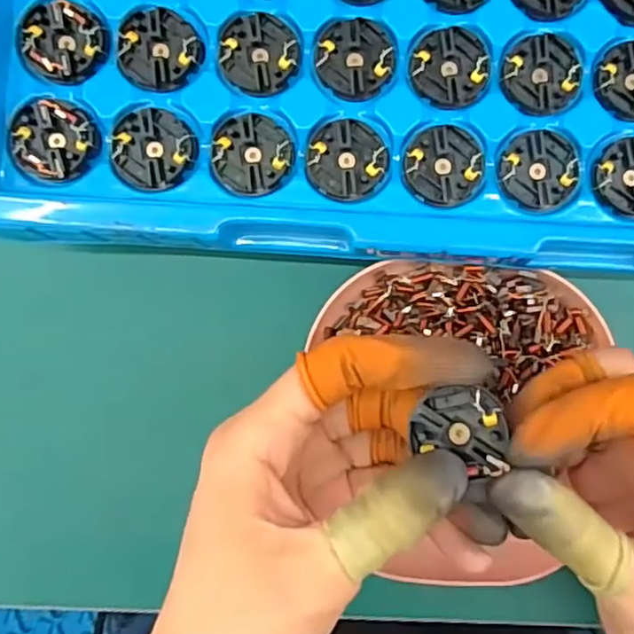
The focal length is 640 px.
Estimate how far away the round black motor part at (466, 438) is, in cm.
19.8
